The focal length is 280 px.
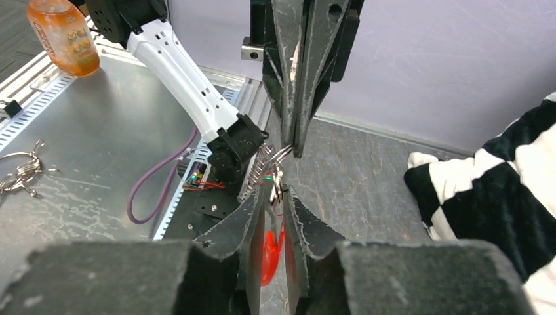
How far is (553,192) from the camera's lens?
1.383 feet

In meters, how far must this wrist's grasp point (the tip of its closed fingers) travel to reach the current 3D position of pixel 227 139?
0.310

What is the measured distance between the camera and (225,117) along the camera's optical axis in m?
0.459

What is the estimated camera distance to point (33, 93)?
61.8 centimetres

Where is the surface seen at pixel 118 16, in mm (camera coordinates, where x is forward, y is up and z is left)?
(383, 194, 216)

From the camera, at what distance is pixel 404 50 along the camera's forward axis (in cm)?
62.8

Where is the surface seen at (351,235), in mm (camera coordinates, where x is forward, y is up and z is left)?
(548, -150, -145)

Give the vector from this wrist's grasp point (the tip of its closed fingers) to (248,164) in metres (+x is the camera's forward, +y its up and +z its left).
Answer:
(0.438, 0.005, 0.056)

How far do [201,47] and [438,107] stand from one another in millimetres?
627

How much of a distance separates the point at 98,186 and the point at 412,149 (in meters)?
0.707

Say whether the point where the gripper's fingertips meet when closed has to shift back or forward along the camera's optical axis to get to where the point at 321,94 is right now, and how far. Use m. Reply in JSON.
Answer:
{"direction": "forward", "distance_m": 0.053}

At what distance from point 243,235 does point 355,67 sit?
678 millimetres

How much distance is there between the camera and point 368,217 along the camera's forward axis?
1.899 ft

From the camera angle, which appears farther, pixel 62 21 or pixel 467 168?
pixel 62 21

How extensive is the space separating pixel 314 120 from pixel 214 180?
1.005 ft

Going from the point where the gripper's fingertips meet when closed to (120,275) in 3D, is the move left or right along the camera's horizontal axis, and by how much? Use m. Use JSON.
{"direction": "left", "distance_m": 0.016}

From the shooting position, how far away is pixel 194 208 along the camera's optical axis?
0.521 meters

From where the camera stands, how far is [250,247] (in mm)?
80

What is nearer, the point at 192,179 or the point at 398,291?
the point at 398,291

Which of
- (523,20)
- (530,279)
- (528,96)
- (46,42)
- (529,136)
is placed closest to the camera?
(530,279)

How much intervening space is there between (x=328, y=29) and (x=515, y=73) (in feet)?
2.265

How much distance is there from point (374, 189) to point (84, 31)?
720 millimetres

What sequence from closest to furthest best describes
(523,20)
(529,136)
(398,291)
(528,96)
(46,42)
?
(398,291) → (529,136) → (523,20) → (46,42) → (528,96)

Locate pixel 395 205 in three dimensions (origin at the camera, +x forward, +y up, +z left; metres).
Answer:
(0.605, -0.101, -0.254)

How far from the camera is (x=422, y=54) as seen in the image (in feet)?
2.063

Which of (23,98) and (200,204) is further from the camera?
(23,98)

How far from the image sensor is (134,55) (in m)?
0.426
